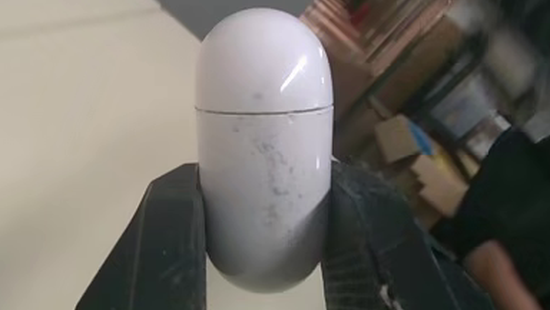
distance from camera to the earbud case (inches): 3.1
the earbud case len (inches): 1.6
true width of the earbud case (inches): 0.8
